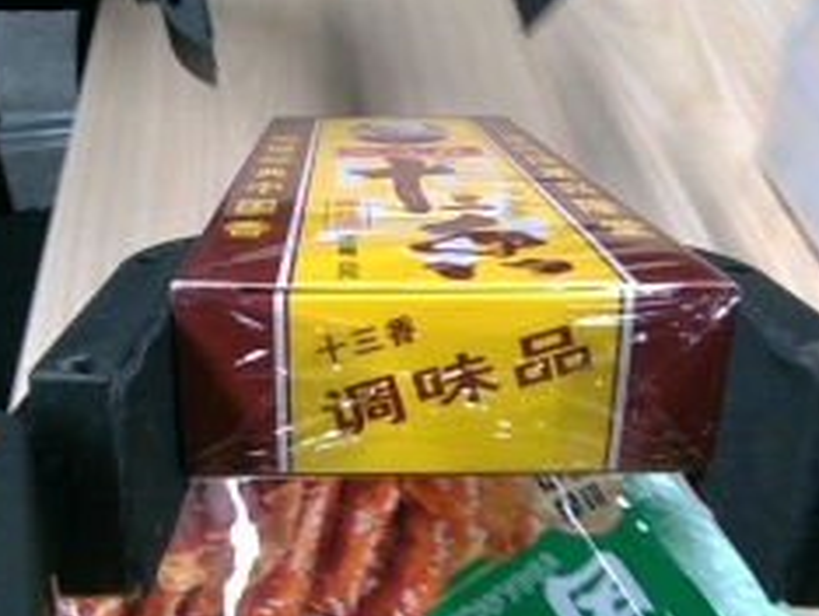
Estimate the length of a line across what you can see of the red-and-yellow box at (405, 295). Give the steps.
True span ~ 5.7 cm
Edges: (173, 299), (736, 291)
Span in pixels = sqrt((736 - 173)**2 + (299 - 291)**2) = 563 px
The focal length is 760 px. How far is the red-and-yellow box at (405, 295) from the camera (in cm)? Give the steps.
Distance from the camera = focal length * true span / span in pixels = 760 * 5.7 / 563 = 7.7 cm
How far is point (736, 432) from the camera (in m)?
0.079
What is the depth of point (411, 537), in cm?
18.3
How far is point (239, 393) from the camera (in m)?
0.079
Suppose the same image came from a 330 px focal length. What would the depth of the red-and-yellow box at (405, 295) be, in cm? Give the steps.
Distance from the camera = focal length * true span / span in pixels = 330 * 5.7 / 563 = 3.3 cm
